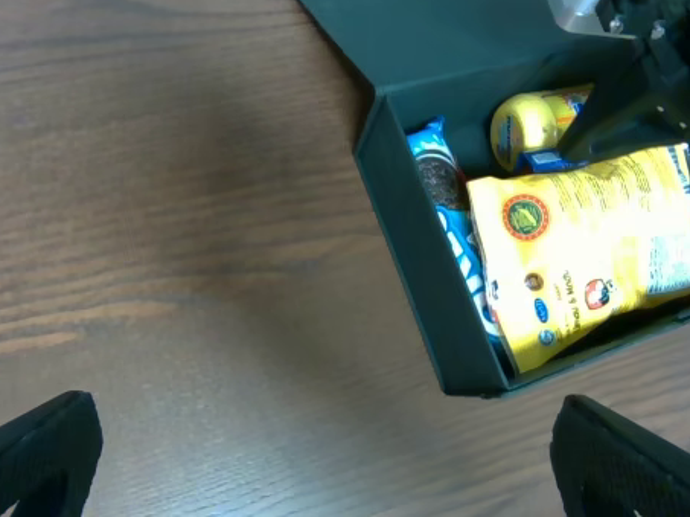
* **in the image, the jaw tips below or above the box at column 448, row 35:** below
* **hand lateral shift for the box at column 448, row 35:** right: 8.5 centimeters
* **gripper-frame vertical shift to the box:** up: 5.2 centimeters
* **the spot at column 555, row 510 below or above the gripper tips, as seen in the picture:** below
